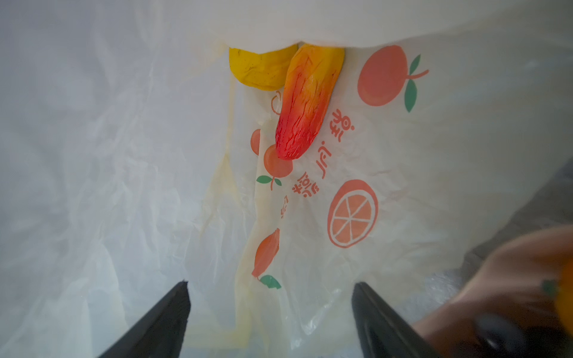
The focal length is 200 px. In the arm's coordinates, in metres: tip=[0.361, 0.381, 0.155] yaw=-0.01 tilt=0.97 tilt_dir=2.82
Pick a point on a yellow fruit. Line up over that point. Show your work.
Yellow fruit: at (259, 71)
Spot straight below the gripper: (405, 221)
Error right in the image ≈ -0.144 m
Error up in the image ≈ 0.134 m
Image right, in the arm's axes = (cos(yaw), sin(yaw)) = (cos(-0.01), sin(-0.01)) = (1.000, -0.010)
Image up, in the arm's axes = (-sin(yaw), cos(yaw)) = (0.010, 1.000)
Move = error right × image right + error up × image up = -0.144 × (1.000, -0.010) + 0.134 × (0.010, 1.000) = (-0.143, 0.135) m
Target = tip + move = (0.361, 0.381) + (-0.143, 0.135) = (0.218, 0.516) m
Length of the move = √((-0.143)² + 0.135²) = 0.197 m
Lined up to begin with (within 0.02 m)? 0.197 ≥ 0.02, so no
